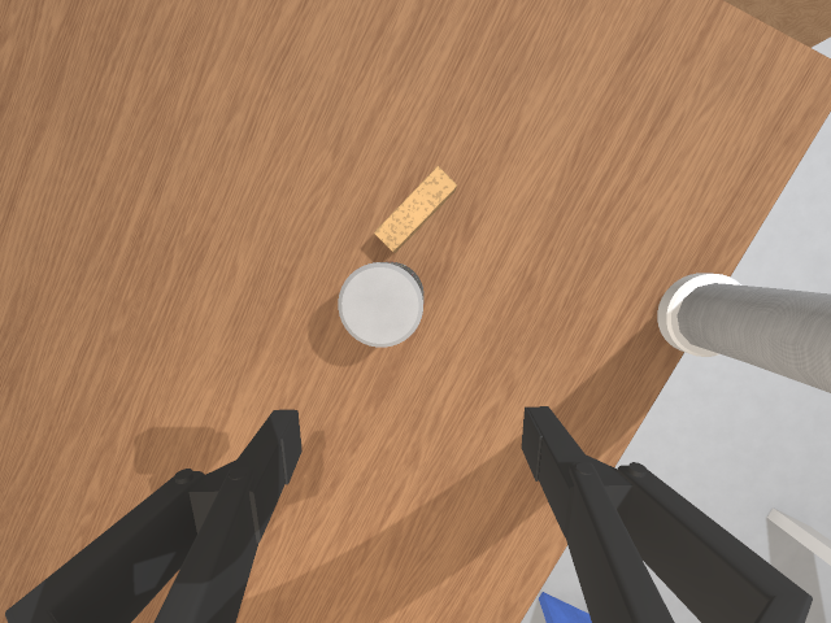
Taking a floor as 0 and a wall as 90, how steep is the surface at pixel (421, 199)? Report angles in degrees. 0
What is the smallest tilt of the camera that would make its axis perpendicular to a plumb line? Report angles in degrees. 83
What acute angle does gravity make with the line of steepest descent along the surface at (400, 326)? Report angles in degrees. 90
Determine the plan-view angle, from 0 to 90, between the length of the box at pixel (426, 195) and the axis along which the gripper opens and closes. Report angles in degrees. 45
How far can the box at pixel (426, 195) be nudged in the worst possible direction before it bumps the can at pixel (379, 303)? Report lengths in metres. 0.010
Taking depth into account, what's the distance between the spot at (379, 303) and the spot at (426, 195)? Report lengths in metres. 0.128
